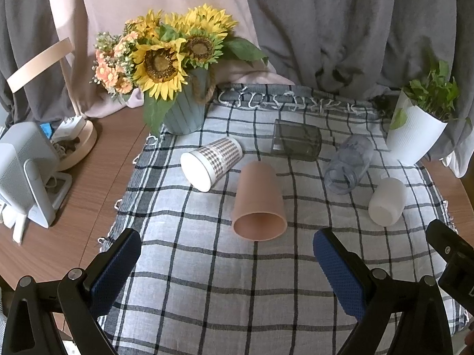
Width-wise, the houndstooth paper cup comes in at 0.06 meters.
The longest visible dimension of the houndstooth paper cup is 0.11 meters.
The checked cloth at <209, 304> and the houndstooth paper cup at <203, 165> are 0.20 meters apart.
